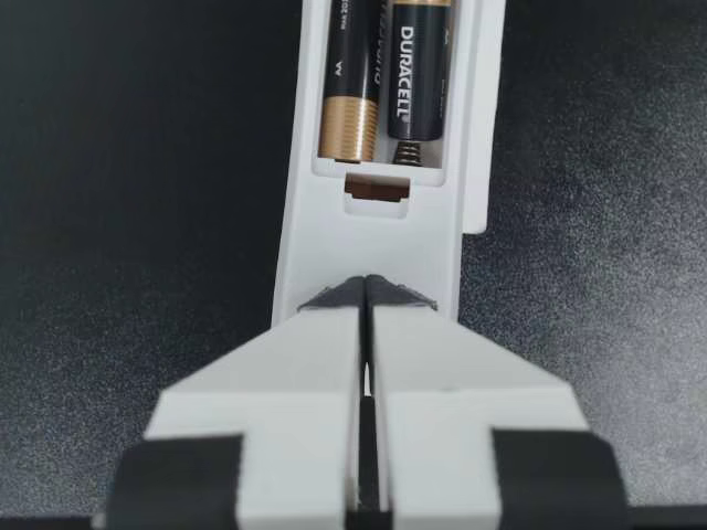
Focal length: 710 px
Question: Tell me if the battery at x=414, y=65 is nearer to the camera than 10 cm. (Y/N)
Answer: N

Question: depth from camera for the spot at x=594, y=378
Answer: The camera is 19.8 cm from the spot at x=594, y=378.

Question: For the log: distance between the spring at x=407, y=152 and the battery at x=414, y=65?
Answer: Around 2.2 cm, point to point.

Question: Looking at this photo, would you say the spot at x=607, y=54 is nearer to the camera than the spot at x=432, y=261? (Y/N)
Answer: N

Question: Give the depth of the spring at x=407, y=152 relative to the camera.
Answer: I'd estimate 17.9 cm.

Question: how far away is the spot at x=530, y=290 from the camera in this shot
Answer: It's 19.8 cm away.

